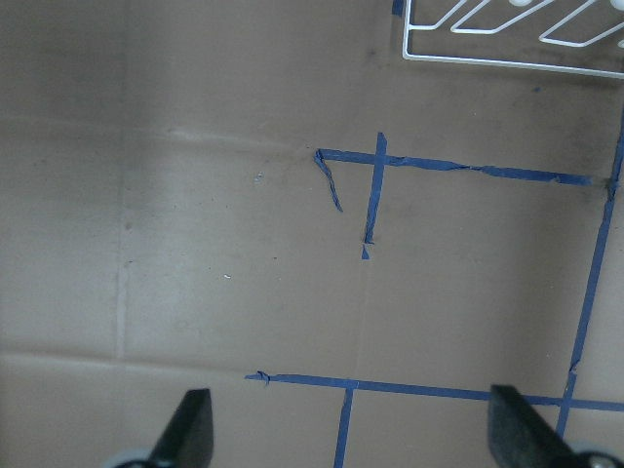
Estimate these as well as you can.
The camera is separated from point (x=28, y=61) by 42.9cm.
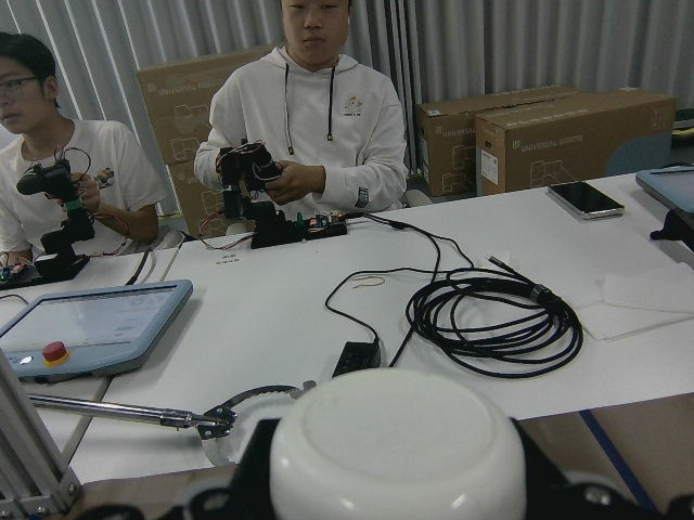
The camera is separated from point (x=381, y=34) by 297.9cm.
